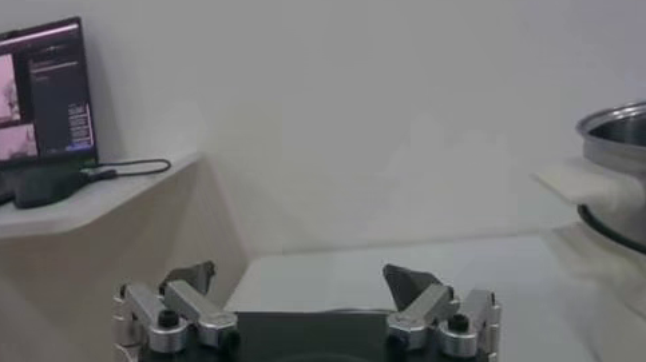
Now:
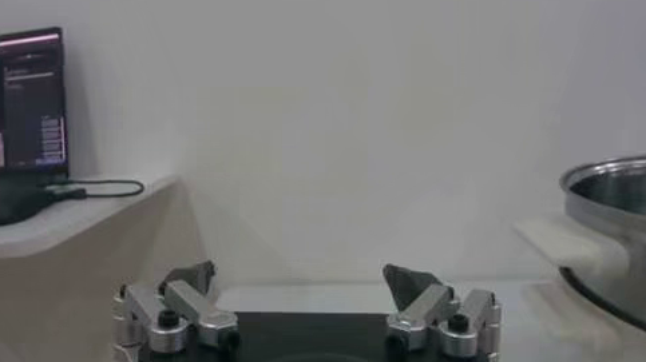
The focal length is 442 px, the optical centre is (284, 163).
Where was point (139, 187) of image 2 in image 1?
[166, 164]
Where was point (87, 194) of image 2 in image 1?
[118, 174]
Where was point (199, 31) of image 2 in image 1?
[213, 10]
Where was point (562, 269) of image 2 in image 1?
[580, 208]
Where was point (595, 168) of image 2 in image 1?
[614, 114]
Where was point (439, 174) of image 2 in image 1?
[458, 134]
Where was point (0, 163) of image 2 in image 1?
[33, 152]
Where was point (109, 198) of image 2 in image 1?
[138, 176]
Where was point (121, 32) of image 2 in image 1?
[137, 17]
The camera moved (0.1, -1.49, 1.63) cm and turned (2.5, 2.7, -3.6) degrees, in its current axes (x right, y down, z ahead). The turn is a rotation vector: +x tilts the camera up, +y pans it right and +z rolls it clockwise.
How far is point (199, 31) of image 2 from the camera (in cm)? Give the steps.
Match in image 1: (213, 10)
Lens distortion: small
Without the rotation = (213, 10) rotated by (-2.5, -2.7, 3.6) degrees = (202, 25)
Parallax in y = 25 - 31 = -6 px, too small to triangulate
Estimated depth ~ 72.1 cm
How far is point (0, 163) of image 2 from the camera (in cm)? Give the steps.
Match in image 1: (33, 152)
Lens distortion: small
Without the rotation = (33, 152) rotated by (-2.5, -2.7, 3.6) degrees = (6, 154)
Parallax in y = 154 - 163 = -9 px, too small to triangulate
Estimated depth ~ 75.8 cm
